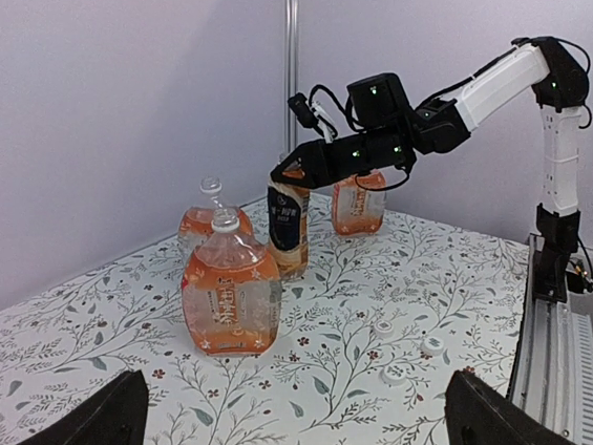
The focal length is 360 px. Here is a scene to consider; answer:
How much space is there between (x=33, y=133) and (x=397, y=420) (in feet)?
2.247

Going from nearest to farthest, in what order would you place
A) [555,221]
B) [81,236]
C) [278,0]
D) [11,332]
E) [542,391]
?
1. [542,391]
2. [11,332]
3. [555,221]
4. [81,236]
5. [278,0]

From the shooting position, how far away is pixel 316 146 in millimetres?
480

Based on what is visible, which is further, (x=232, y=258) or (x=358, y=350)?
(x=358, y=350)

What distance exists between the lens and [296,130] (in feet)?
3.548

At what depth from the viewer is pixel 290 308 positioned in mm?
541

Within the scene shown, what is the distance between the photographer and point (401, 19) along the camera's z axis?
2.596 feet

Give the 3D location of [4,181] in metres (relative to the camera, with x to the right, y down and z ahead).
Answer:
(-0.489, -0.067, 0.459)

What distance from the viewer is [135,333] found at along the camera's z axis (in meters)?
0.468

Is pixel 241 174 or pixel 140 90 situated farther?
pixel 241 174

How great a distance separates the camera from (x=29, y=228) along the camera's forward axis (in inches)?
20.27

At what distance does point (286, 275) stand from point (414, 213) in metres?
0.512

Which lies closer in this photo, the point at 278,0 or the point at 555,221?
the point at 555,221

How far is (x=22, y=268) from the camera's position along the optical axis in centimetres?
51.3

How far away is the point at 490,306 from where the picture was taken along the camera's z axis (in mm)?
522

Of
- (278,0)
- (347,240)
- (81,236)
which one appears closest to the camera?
(81,236)

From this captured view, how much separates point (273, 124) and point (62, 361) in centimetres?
82.8

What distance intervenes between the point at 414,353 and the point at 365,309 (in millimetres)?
115

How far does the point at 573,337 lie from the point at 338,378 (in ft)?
1.257

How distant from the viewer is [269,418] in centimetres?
35.0

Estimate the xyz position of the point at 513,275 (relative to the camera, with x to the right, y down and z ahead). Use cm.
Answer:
(42.4, 10.5, 60.7)

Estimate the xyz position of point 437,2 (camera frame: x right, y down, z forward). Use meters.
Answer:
(0.349, -0.542, 0.724)

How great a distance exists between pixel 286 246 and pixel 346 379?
0.242 metres
